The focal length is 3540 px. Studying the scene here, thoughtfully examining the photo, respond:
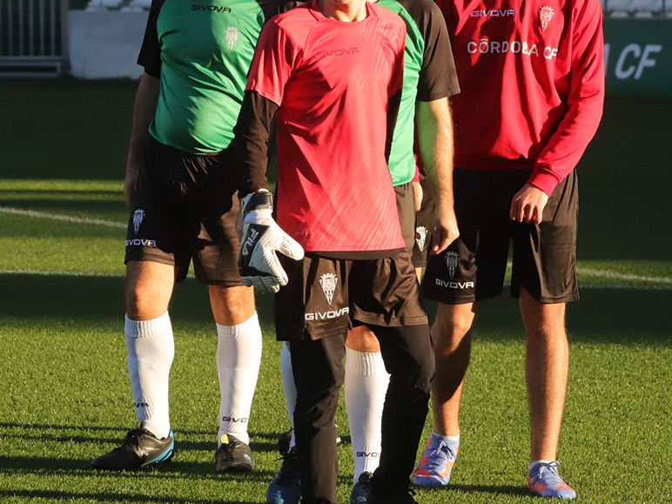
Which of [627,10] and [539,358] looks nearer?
[539,358]

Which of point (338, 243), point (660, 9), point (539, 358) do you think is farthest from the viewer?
point (660, 9)

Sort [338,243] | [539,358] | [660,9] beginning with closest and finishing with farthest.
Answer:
1. [338,243]
2. [539,358]
3. [660,9]

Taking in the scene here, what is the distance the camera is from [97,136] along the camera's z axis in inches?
1339

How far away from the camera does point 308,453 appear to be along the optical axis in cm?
894

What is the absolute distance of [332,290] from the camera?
29.0 feet

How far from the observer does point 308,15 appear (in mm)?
8774

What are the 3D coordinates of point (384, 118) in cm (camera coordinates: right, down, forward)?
(12, -34, 900)

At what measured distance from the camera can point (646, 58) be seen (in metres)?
42.1

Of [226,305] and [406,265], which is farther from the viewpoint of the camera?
[226,305]

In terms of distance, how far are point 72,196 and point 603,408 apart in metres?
13.0

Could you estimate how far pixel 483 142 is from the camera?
10.3m

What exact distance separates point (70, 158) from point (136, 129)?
1922 cm

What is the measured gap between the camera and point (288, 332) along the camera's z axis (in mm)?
8831

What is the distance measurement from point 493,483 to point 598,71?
1.25 meters

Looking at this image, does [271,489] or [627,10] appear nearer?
[271,489]

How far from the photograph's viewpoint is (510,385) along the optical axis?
1318 cm

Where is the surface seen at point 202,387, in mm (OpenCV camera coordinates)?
(-494, 502, 13090)

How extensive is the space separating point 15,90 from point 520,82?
37105 millimetres

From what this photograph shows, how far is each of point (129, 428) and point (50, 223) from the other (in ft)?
35.1

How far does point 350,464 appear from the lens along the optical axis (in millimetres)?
10908

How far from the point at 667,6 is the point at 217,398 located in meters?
35.9

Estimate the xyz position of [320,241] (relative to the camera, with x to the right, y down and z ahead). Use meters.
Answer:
(-0.04, -0.03, 8.76)
